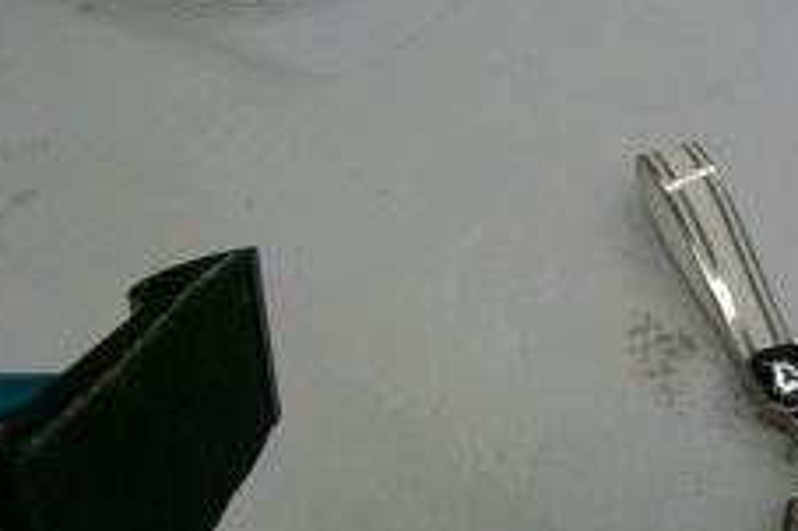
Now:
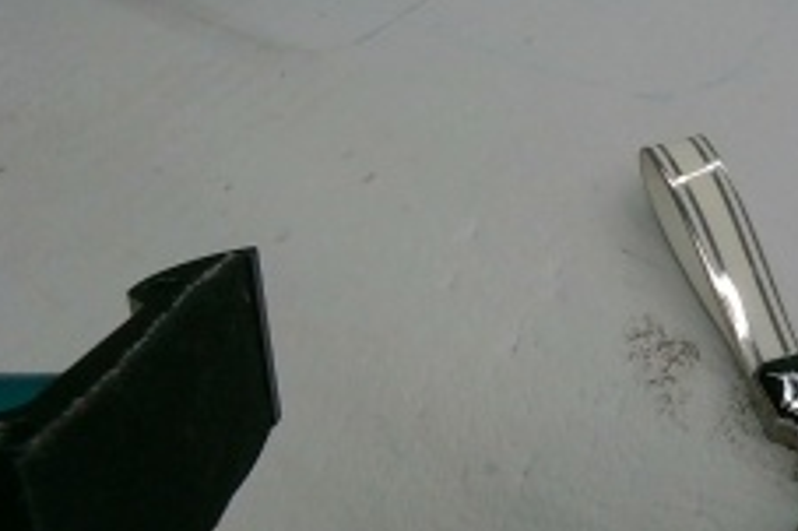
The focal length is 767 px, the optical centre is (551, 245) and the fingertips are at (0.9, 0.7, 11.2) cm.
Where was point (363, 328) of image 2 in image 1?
[378, 331]
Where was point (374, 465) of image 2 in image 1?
[391, 457]
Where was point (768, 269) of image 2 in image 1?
[759, 266]
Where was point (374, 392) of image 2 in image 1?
[389, 389]
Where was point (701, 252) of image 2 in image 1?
[694, 251]
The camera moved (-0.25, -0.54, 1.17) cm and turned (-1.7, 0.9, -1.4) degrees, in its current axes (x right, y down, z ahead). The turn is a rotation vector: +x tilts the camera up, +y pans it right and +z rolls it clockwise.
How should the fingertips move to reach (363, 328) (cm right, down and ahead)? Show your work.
Same point in image 1: (378, 331)
Lens distortion: small
With the camera's turn undone = (378, 331) rotated by (1.7, -0.9, 1.4) degrees = (364, 304)
Shift in y = 304 − 328 = -24 px
Pixels from centre = 304 − 245 = 59 px
Depth = (focal length × move down − pixels from centre × move ahead) / shift = (767 × (-0.54) − 59 × 1.17) / (-24) = (-414.18 − 69.03) / (-24) = -483.21 / (-24) = 20.1 cm
Right of the camera = (x − centre x) × depth / focal length = (363 − 551) × 20.1 / 767 = -4.9 cm
Down from the camera = (y − centre y) × depth / focal length = (328 − 245) × 20.1 / 767 = 2.2 cm
Offset = (right, down, depth) − fingertips = (-4.9, 2.2, 20.1) − (0.9, 0.7, 11.2) = (-5.8, 1.5, 8.9) cm
Between the fingers? no
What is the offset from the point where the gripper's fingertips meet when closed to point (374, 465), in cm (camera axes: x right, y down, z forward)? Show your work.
Same point in image 1: (391, 457)
Lens distortion: small
With the camera's turn undone = (391, 457) rotated by (1.7, -0.9, 1.4) degrees = (375, 429)
Shift in y = 429 − 465 = -36 px
Pixels from centre = 429 − 245 = 184 px
Depth = (focal length × move down − pixels from centre × move ahead) / shift = (767 × (-0.54) − 184 × 1.17) / (-36) = (-414.18 − 215.28) / (-36) = -629.46 / (-36) = 17.5 cm
Right of the camera = (x − centre x) × depth / focal length = (374 − 551) × 17.5 / 767 = -4.0 cm
Down from the camera = (y − centre y) × depth / focal length = (465 − 245) × 17.5 / 767 = 5.0 cm
Offset = (right, down, depth) − fingertips = (-4.0, 5.0, 17.5) − (0.9, 0.7, 11.2) = (-4.9, 4.3, 6.3) cm
Between the fingers? no
